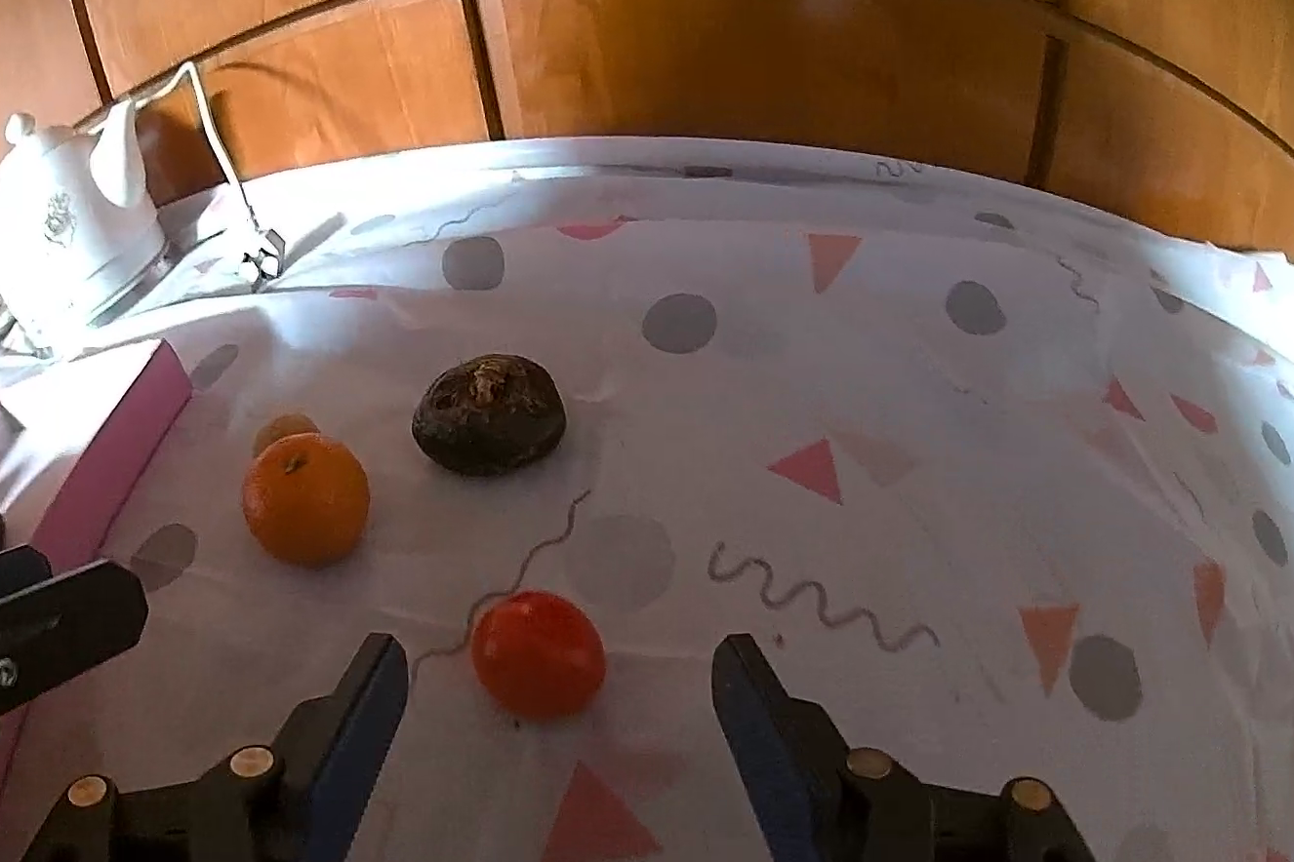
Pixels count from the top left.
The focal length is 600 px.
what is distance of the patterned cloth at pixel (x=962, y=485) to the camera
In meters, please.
0.167 meters.
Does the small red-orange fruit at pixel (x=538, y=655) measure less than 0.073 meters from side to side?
Yes.
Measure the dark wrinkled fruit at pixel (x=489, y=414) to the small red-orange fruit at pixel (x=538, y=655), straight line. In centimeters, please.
8.3 centimeters.
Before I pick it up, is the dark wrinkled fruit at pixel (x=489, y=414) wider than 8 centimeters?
No.
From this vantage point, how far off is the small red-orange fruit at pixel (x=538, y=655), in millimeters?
126 millimeters.
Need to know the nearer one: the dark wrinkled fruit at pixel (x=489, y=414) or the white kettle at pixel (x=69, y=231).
The dark wrinkled fruit.
